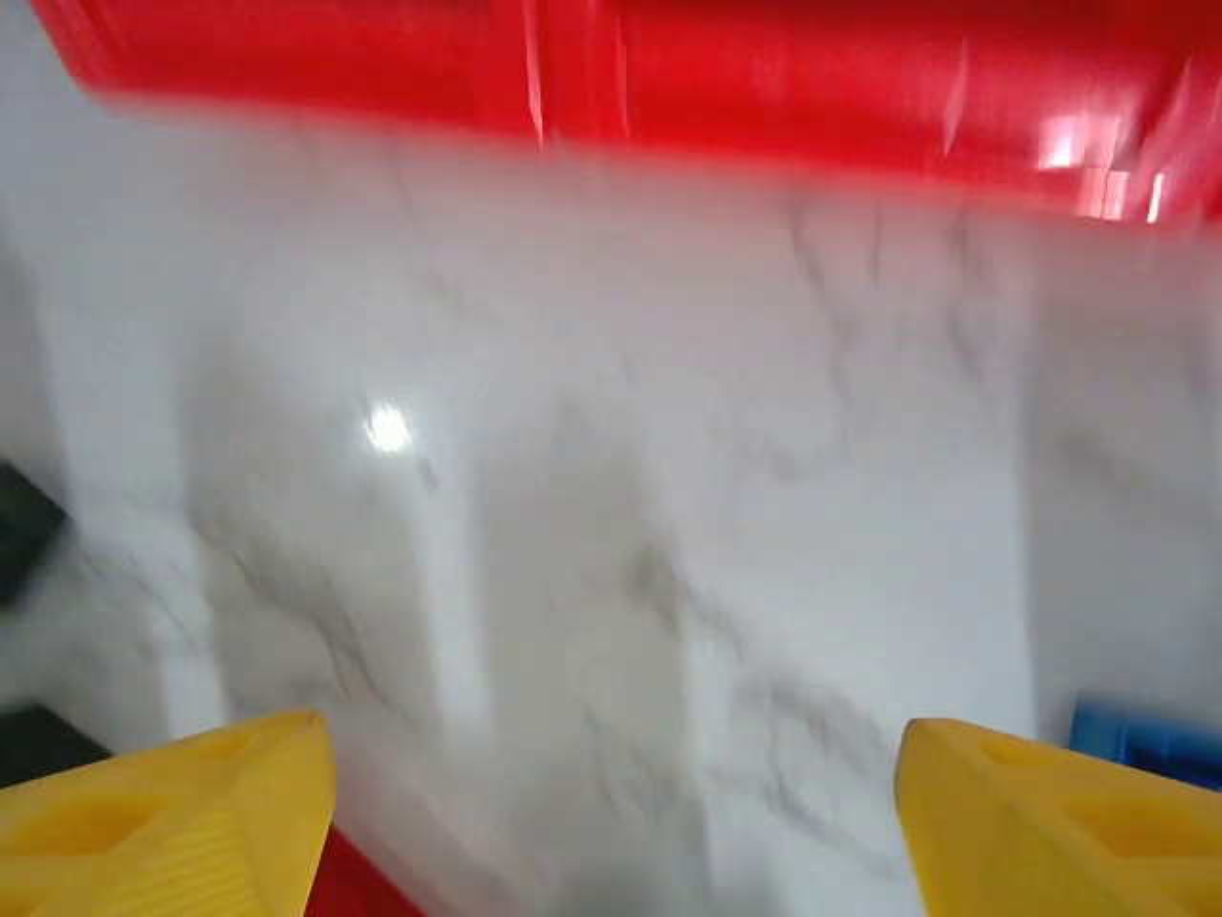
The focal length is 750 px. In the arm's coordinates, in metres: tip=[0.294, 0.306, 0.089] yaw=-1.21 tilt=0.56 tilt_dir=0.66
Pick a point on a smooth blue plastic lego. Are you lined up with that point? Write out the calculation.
Smooth blue plastic lego: pixel (1159, 746)
Where the gripper would land: (681, 659)
Offset right in the picture ≈ 0.087 m
Offset up in the picture ≈ -0.010 m
Picture right, in the arm's axes = (cos(yaw), sin(yaw)) = (cos(-1.21), sin(-1.21)) = (0.353, -0.936)
Picture up, in the arm's axes = (-sin(yaw), cos(yaw)) = (0.936, 0.353)
Move = offset right × picture right + offset up × picture up = 0.087 × (0.353, -0.936) + (-0.010) × (0.936, 0.353) = (0.021, -0.085) m
New position = tip + move = (0.294, 0.306) + (0.021, -0.085) = (0.315, 0.221) m
Distance to move = √(0.021² + (-0.085)²) = 0.088 m
Lined up (within 0.02 m)? 0.088 ≥ 0.02, so no
